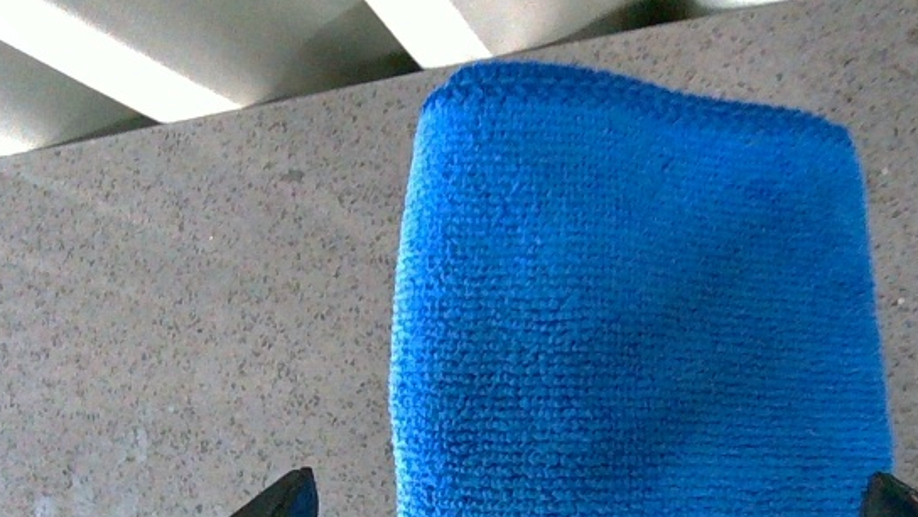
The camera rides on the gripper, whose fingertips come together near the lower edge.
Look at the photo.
* **TCP lateral offset to the bright blue towel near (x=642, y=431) (cm; use signs: + is left):** -1.6
* **tool tip to the bright blue towel along axis (cm):** 3.4
